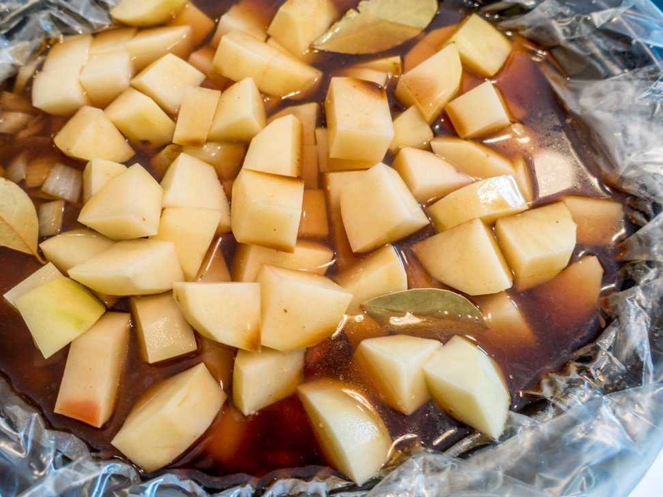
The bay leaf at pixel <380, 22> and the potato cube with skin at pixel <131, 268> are 163 mm apart.
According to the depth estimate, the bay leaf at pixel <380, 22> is 322 mm from the camera.
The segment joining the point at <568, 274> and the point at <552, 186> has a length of 40 mm.
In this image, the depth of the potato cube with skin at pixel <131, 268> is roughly 253 mm.
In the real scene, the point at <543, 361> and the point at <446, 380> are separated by 48 mm, point to point.
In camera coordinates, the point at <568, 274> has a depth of 283 mm.
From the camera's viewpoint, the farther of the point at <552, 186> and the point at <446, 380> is the point at <552, 186>.
